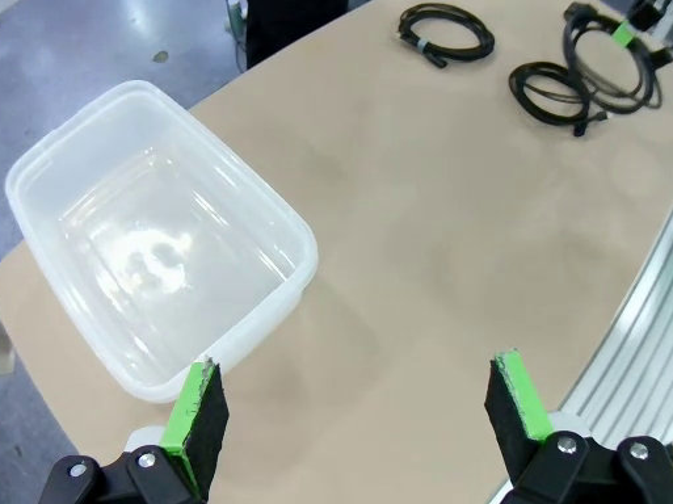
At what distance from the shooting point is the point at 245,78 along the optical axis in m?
0.659

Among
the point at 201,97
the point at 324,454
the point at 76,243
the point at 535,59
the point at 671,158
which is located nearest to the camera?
the point at 324,454

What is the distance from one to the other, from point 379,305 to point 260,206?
165 mm

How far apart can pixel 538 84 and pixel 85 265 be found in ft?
2.269

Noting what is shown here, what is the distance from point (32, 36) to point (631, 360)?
118.73 inches

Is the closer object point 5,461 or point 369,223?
point 369,223

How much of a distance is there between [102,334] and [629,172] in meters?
0.693

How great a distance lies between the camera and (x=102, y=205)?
0.545 metres

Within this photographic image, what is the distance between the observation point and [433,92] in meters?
0.651

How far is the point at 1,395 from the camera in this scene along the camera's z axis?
1.273 meters

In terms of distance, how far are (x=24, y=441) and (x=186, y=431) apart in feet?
5.165

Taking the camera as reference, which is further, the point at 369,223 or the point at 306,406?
the point at 369,223

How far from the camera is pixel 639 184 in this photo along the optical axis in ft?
1.934

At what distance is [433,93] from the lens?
2.130 feet

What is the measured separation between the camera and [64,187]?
1.680 ft

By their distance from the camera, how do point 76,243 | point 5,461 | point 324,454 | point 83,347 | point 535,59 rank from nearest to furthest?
point 324,454, point 83,347, point 76,243, point 535,59, point 5,461

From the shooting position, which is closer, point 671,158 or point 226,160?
point 226,160

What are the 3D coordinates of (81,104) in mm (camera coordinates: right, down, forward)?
(-1152, -659, 1865)

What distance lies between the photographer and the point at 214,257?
52.0 cm

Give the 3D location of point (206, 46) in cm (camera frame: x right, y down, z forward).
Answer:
(-60.7, -94.5, 200.8)

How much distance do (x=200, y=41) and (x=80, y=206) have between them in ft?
5.864

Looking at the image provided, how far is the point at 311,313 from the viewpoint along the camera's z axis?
0.498 meters

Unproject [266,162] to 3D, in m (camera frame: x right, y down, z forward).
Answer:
(-0.088, -0.113, 0.587)
